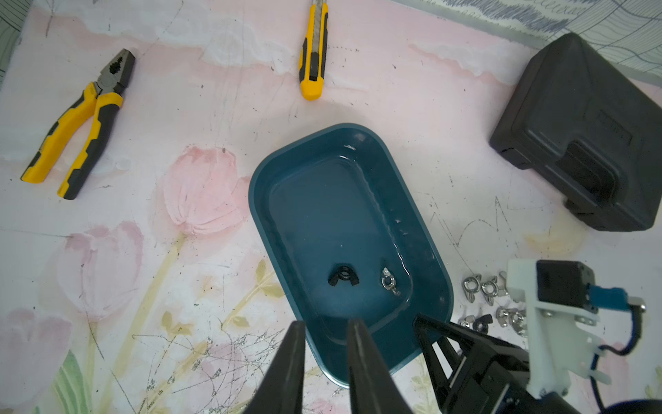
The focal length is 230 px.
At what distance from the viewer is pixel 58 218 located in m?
0.264

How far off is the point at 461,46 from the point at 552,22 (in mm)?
184

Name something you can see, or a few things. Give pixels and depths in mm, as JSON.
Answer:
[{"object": "black case", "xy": [587, 143], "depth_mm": 316}, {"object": "storage box", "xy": [323, 201], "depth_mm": 312}, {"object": "yellow utility knife", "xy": [313, 53], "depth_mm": 319}, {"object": "silver wing nut", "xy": [389, 281], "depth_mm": 310}, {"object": "black wing nut", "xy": [344, 281], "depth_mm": 301}]

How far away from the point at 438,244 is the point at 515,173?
175mm

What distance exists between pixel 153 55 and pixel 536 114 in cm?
51.4

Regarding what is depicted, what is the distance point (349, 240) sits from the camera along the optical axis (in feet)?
1.018

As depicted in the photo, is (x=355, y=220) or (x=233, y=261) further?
(x=355, y=220)

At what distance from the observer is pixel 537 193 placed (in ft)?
1.215

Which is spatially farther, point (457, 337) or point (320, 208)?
point (320, 208)

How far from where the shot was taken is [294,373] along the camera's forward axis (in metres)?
0.071

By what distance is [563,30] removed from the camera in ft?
1.373

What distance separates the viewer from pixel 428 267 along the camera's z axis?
28.1 cm

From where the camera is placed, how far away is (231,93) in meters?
0.315

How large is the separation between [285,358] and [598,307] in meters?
0.211

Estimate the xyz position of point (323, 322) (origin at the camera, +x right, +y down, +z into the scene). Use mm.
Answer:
(-4, 140, 290)

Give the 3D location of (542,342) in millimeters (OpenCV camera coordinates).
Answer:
(158, 95, 169)

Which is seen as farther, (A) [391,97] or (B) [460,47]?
(B) [460,47]

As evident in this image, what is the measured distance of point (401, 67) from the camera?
362 millimetres
